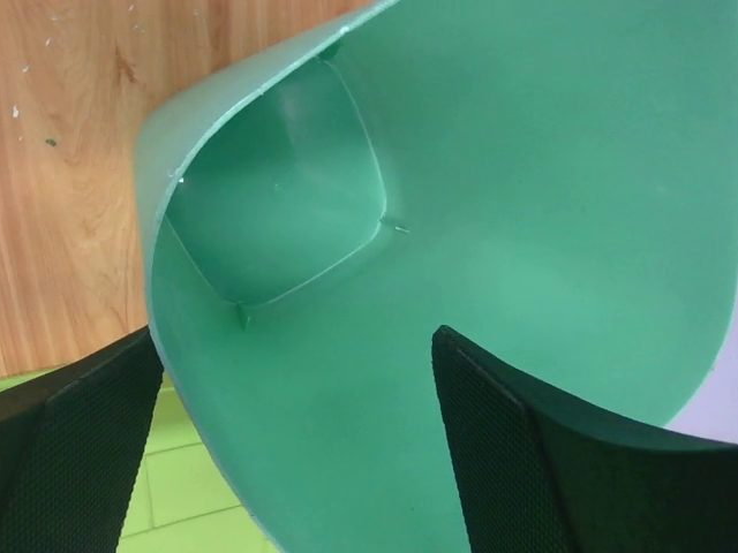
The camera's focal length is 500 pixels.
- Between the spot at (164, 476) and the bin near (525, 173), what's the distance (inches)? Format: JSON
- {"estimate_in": 11.7}
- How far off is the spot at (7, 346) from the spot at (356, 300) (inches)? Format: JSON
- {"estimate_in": 9.8}
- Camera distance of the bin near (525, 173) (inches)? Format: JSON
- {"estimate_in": 11.1}
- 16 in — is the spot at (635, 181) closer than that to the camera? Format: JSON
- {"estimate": true}
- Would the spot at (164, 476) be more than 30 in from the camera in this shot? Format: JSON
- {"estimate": false}
